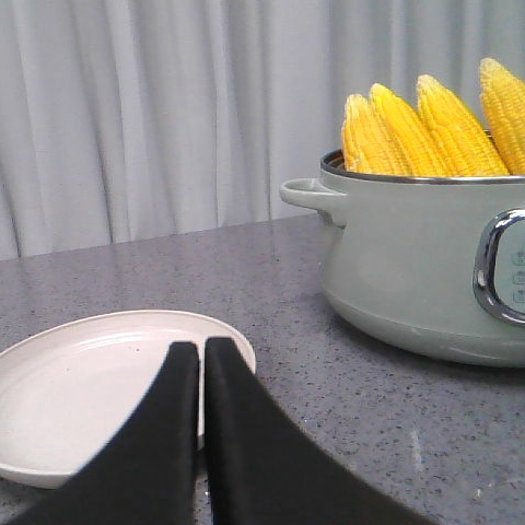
Operator: Estimate the position of the corn with respect to the gripper's fingertips: three numbers x, y, z in mm, camera axes x right, y down, z forward.
Robot: (224, -128, 357)
